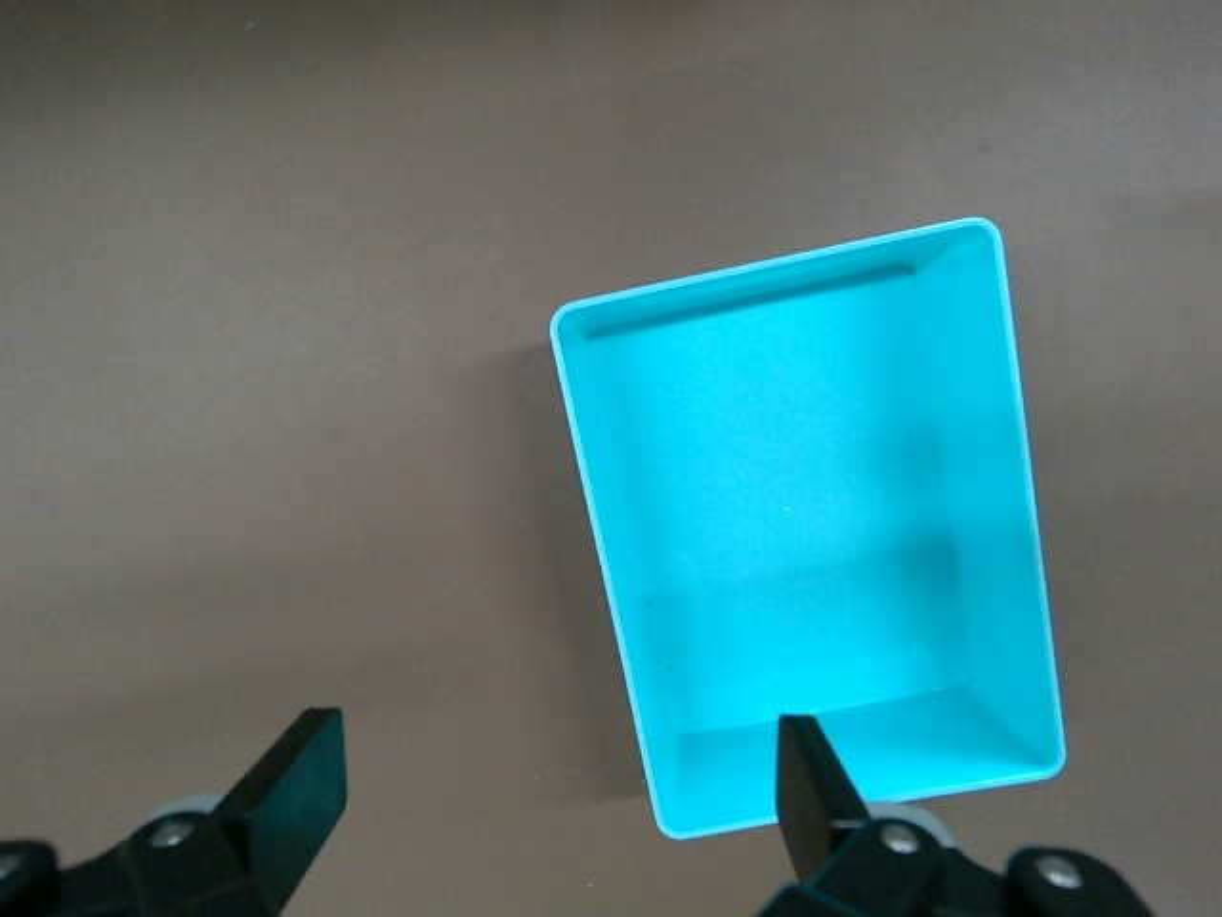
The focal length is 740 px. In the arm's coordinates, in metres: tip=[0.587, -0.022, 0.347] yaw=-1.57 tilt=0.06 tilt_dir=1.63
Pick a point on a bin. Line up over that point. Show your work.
Bin: pixel (802, 518)
Going straight down, the gripper lands at: (623, 488)
Offset right in the picture ≈ 0.123 m
Offset up in the picture ≈ -0.021 m
Picture right, in the arm's axes = (cos(yaw), sin(yaw)) = (cos(-1.57), sin(-1.57)) = (0.001, -1.000)
Picture up, in the arm's axes = (-sin(yaw), cos(yaw)) = (1.000, 0.001)
Move = offset right · picture right + offset up · picture up = 0.123 · (0.001, -1.000) + (-0.021) · (1.000, 0.001) = (-0.021, -0.123) m
New position = tip + move = (0.587, -0.022) + (-0.021, -0.123) = (0.566, -0.145) m
Length of the move = √((-0.021)² + (-0.123)²) = 0.125 m
Lined up before moving (within 0.02 m)? 0.125 ≥ 0.02, so no
